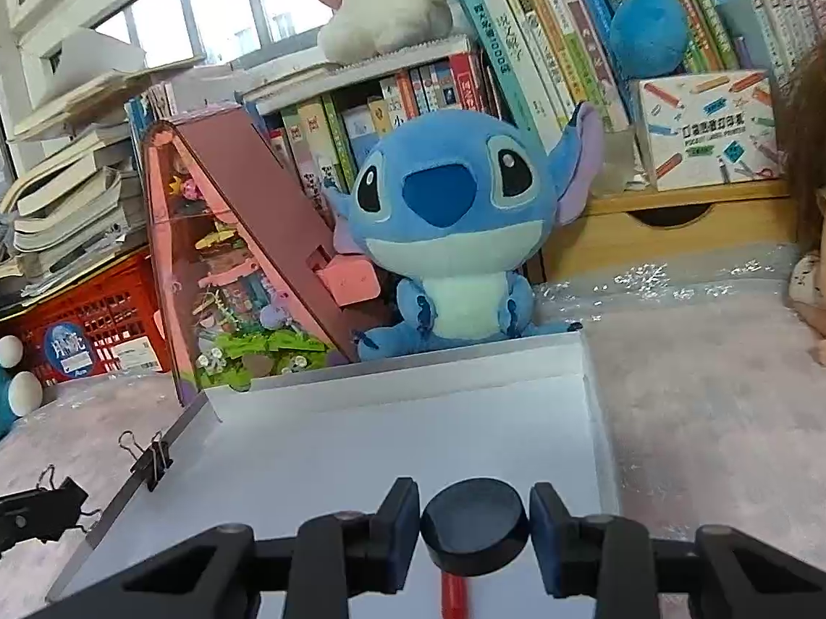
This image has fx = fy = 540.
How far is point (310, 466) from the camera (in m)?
0.334
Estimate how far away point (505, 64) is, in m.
0.424
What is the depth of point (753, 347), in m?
0.346
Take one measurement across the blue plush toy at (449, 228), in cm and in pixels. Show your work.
Actual size ≈ 19.7 cm
Edge pixels: (336, 246), (582, 208)
Apparent size = √((582 − 336)² + (246 − 208)²) = 249 px
